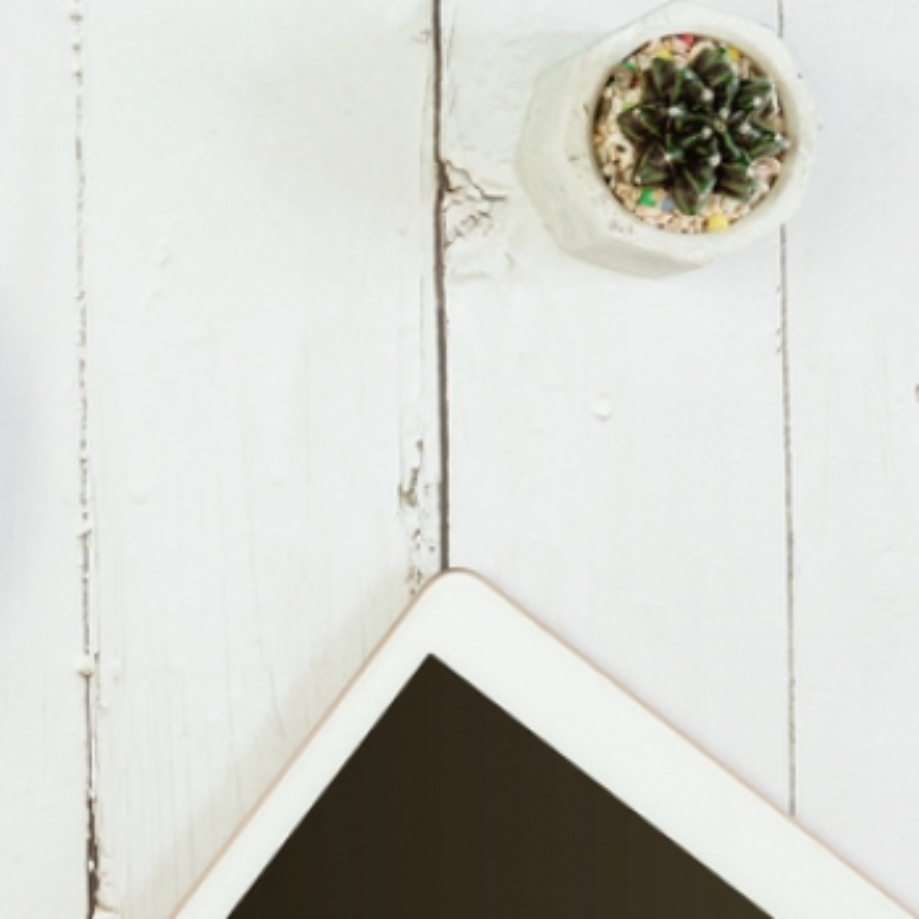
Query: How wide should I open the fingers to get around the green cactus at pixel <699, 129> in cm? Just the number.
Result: 3.2
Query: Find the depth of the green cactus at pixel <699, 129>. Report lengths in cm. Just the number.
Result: 42.7
